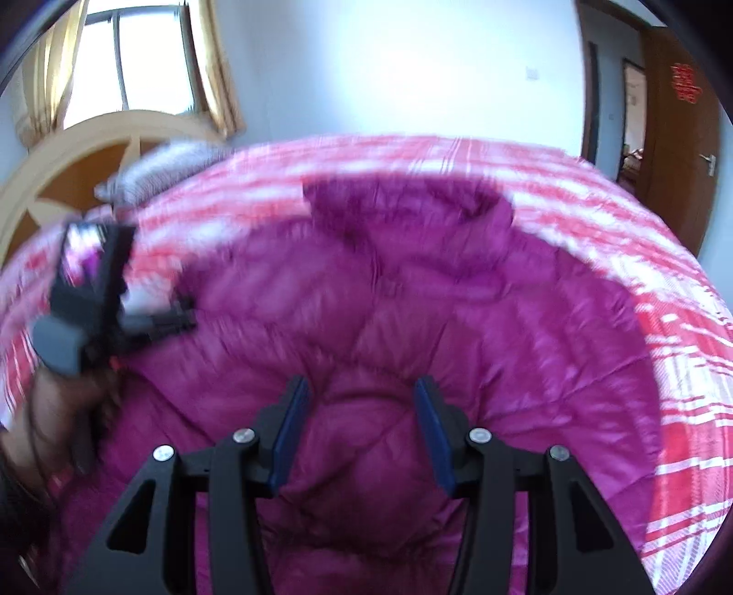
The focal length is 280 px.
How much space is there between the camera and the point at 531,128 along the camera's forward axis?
1.38 m

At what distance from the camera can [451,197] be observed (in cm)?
27.5

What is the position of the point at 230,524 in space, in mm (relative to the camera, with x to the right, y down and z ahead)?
(-25, 41, 38)

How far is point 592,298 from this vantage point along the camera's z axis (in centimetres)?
15.5

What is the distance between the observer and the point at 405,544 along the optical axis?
95 millimetres

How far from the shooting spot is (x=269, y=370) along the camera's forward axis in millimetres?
163

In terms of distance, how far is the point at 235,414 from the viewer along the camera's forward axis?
141 mm

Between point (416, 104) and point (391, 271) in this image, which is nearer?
point (391, 271)

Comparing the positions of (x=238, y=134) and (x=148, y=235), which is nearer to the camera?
(x=148, y=235)

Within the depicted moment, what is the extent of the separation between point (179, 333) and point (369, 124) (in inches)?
82.66

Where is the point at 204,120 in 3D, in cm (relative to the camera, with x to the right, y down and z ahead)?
(-95.5, -118.7, 123.9)

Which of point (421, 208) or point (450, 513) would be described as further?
point (421, 208)

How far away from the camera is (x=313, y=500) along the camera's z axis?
0.11 m

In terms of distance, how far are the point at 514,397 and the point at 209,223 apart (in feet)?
1.70

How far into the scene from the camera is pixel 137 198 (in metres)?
0.74

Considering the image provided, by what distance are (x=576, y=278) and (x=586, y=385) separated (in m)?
0.10

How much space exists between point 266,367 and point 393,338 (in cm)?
8.1
